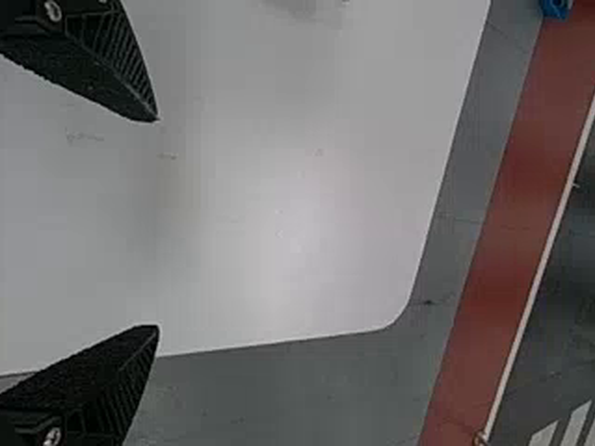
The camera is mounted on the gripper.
1. How long would a straight line from the surface at (445,93) to the surface at (389,327) be?
[A] 1555 millimetres [B] 748 millimetres
[A]
2. Give me the range from the camera to the surface at (579,30).
[A] 5373 millimetres [B] 3312 millimetres [C] 2041 millimetres [D] 1258 millimetres
[C]
3. Give an estimate of the distance between the surface at (419,303) and the surface at (579,30).
[A] 845 millimetres [B] 6702 millimetres [C] 1686 millimetres [D] 3361 millimetres
[C]
4. Farther one, the surface at (49,288) or the surface at (389,327)?
[A] the surface at (49,288) [B] the surface at (389,327)
[B]
5. Based on this photo, what's the distance between the surface at (49,288) and the surface at (108,279)?
[A] 53 millimetres [B] 89 millimetres [C] 31 millimetres [D] 150 millimetres
[C]
